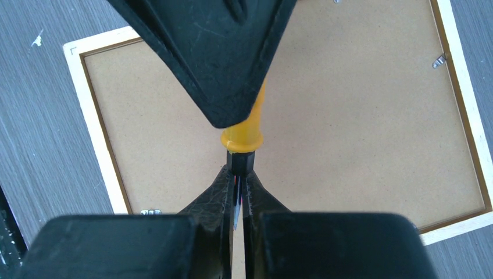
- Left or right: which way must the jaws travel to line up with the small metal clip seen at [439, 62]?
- Right
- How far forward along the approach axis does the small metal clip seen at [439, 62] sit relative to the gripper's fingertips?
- Roughly 187mm
